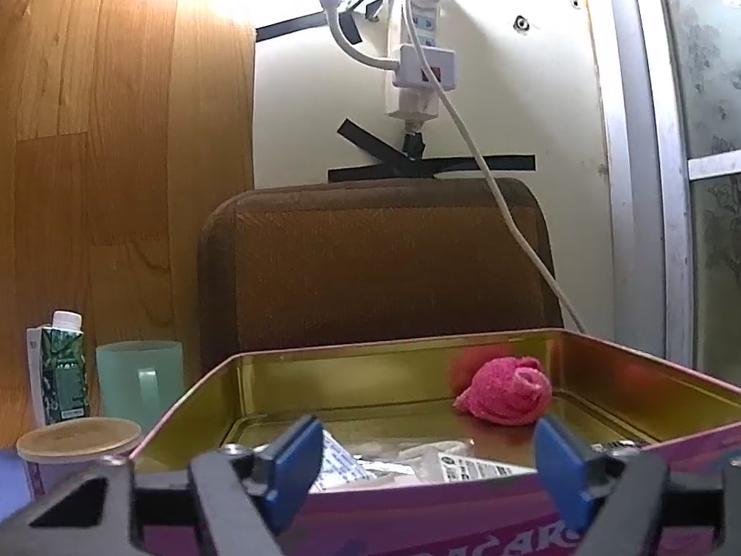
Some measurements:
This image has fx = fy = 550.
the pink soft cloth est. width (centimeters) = 6.7
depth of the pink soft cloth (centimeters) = 40.8
